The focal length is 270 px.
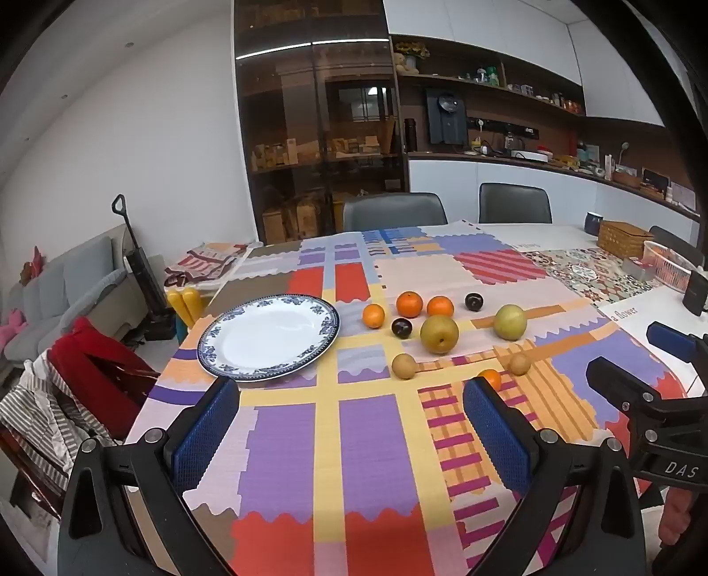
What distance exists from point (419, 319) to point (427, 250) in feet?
1.039

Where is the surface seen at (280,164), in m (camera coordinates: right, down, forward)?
(-0.386, -0.749, 1.318)

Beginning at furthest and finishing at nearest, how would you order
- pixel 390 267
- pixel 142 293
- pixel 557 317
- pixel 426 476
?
pixel 142 293 → pixel 390 267 → pixel 557 317 → pixel 426 476

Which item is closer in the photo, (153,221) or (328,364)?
(328,364)

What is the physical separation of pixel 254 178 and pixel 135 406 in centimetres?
126.0

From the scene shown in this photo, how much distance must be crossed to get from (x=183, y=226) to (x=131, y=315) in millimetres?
809

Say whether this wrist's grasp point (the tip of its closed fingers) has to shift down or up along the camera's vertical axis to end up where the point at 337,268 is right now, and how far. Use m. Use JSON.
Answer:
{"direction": "up", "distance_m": 0.108}

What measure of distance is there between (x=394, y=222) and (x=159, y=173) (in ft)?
5.534

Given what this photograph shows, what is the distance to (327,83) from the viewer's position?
1097mm

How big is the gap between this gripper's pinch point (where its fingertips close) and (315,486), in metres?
0.141

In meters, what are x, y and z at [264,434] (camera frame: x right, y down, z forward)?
(-0.087, 0.135, 0.243)

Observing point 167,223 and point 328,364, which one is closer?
point 328,364

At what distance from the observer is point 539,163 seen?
1199mm

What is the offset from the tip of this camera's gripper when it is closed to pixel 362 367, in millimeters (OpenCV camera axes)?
(14, 45, 190)

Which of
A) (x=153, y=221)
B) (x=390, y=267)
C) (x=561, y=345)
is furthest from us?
(x=153, y=221)

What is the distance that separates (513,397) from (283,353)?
0.289 metres

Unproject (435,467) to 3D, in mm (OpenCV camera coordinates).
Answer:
(74, 144, 197)

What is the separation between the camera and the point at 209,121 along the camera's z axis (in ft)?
4.263

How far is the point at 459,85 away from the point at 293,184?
1250 mm

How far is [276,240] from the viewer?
1.519 meters

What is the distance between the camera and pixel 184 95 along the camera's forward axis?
1.166 meters

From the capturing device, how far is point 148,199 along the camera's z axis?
1.465 m

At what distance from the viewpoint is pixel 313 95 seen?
44.18 inches

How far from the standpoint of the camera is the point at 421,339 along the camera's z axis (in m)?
0.322

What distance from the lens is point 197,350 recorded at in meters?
0.347

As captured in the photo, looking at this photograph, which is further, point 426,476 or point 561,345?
point 561,345

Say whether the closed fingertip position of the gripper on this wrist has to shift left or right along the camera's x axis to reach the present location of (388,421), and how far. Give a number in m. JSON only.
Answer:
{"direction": "right", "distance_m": 0.037}
